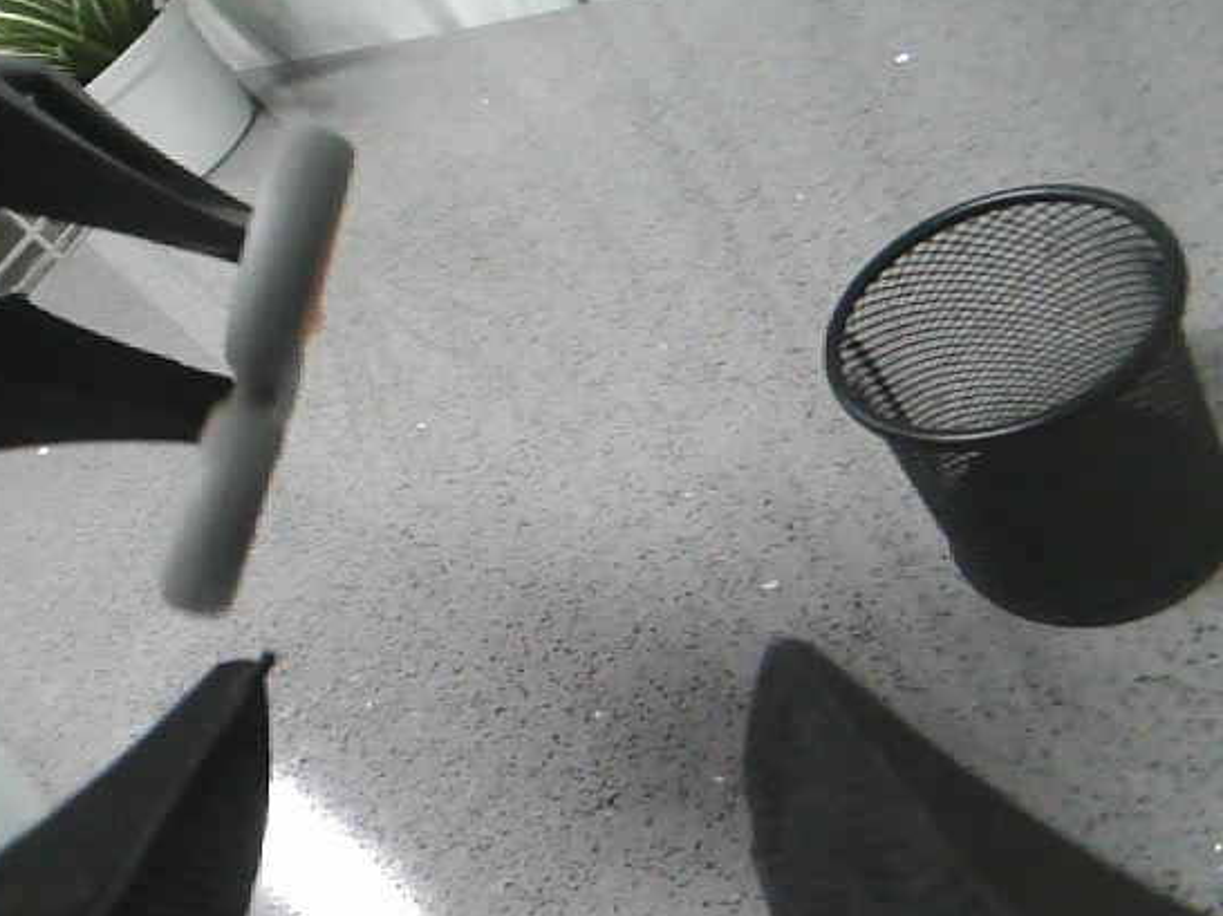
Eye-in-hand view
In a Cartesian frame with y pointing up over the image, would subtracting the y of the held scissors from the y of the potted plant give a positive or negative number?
positive
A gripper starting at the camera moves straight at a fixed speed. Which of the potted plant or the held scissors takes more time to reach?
the potted plant
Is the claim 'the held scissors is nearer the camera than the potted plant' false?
no
